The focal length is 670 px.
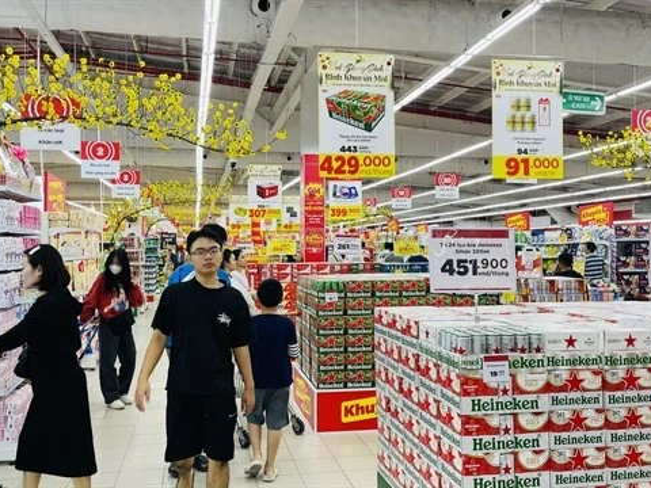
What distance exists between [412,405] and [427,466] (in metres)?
0.31

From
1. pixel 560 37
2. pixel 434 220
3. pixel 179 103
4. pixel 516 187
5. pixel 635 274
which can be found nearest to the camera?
pixel 179 103

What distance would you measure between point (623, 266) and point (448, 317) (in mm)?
11367

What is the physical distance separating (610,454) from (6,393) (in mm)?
4757

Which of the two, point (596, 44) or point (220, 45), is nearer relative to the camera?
point (596, 44)

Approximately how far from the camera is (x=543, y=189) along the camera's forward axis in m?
30.2

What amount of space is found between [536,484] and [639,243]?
1197 centimetres

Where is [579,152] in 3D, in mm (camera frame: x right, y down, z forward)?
(7618, -2743, 20157)

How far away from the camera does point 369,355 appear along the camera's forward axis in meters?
6.26

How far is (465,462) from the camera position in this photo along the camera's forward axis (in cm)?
260

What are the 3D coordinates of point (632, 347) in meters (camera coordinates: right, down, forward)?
(1.28, 0.43, 2.80)

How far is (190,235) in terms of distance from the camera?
13.0 ft

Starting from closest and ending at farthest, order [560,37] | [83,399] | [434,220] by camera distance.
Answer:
[83,399] < [560,37] < [434,220]

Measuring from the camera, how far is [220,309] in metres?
3.54

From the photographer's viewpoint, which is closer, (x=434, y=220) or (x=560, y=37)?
(x=560, y=37)

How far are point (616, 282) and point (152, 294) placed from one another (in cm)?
1424

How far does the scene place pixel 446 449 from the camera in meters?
2.73

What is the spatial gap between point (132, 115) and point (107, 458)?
10.5 ft

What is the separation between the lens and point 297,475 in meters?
5.02

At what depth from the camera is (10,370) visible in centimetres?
570

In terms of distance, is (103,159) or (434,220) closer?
(103,159)

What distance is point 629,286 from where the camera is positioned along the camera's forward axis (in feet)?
43.8

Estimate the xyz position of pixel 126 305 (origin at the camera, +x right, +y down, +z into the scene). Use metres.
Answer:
(-2.07, 0.64, 6.96)
